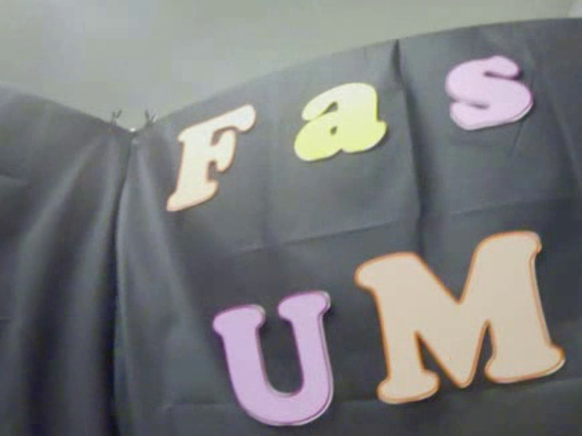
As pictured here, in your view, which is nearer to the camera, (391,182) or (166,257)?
(391,182)

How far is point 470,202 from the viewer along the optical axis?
866 mm

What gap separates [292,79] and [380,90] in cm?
30.8

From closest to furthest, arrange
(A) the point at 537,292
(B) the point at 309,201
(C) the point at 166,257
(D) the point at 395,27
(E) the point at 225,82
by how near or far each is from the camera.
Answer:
(A) the point at 537,292
(B) the point at 309,201
(C) the point at 166,257
(D) the point at 395,27
(E) the point at 225,82

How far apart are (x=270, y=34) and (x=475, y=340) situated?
1514 mm

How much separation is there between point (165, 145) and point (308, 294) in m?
0.825

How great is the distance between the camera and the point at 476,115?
95.3 centimetres

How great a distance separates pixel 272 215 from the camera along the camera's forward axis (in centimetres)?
109.0

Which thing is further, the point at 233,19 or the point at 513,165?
the point at 233,19

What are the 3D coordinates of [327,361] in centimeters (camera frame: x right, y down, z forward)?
(6.8, 34.3, 87.6)

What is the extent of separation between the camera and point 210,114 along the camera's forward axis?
1397 millimetres

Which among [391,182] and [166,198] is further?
[166,198]

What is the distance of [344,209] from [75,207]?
821mm

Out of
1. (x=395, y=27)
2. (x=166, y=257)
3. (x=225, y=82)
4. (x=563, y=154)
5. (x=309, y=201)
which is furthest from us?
(x=225, y=82)

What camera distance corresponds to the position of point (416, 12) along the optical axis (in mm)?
1463

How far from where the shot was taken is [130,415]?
0.993 m

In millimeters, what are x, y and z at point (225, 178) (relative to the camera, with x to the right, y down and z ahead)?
(-187, -130, 1225)

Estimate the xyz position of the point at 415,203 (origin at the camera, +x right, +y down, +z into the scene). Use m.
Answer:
(0.262, -0.038, 0.918)

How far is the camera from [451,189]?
898 mm

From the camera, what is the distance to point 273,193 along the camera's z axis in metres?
1.120

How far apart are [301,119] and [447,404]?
2.949 feet

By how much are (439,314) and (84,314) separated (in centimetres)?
91.9

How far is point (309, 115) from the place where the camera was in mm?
1185
